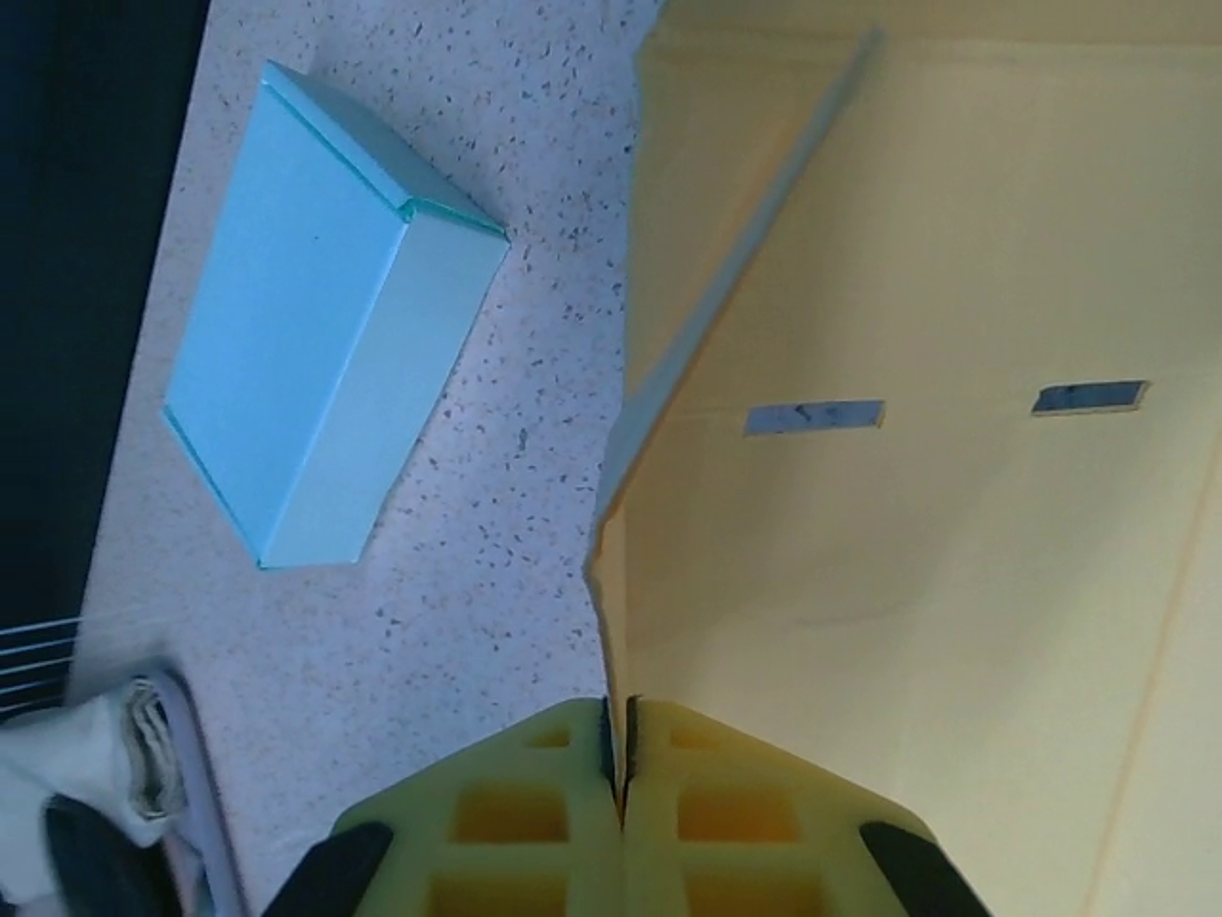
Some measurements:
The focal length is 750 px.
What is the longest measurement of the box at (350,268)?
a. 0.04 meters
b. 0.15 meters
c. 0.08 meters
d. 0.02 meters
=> b
